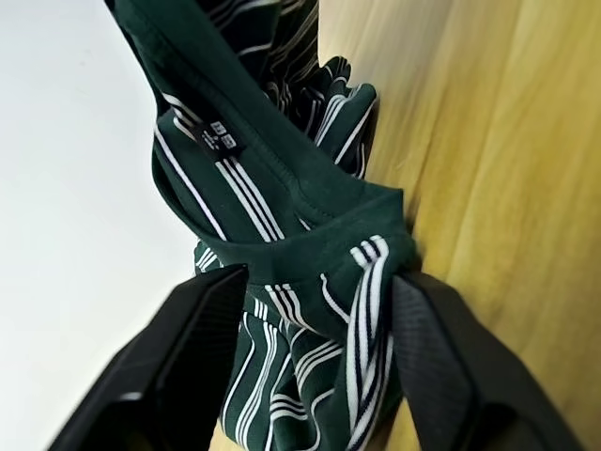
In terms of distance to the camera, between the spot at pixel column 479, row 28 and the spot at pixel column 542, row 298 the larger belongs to the spot at pixel column 479, row 28.
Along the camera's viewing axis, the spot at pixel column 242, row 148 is 12.0 centimeters out.
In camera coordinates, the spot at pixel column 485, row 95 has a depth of 9.4 centimeters.
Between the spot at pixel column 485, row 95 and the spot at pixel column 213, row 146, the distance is 10.3 centimeters.
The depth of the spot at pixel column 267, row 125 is 11.4 centimeters.
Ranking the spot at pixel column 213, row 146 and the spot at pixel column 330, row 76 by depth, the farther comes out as the spot at pixel column 330, row 76.
